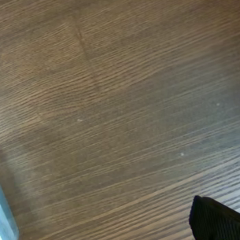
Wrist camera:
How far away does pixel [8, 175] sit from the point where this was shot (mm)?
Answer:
The depth is 280mm.
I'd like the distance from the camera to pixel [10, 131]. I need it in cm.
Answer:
28.1cm.
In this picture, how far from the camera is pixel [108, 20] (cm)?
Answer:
It's 29.4cm away.
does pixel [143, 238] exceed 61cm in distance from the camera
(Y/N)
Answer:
N.
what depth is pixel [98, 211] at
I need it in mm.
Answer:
293mm or so.
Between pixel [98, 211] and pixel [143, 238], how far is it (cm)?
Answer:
5.8cm or so.
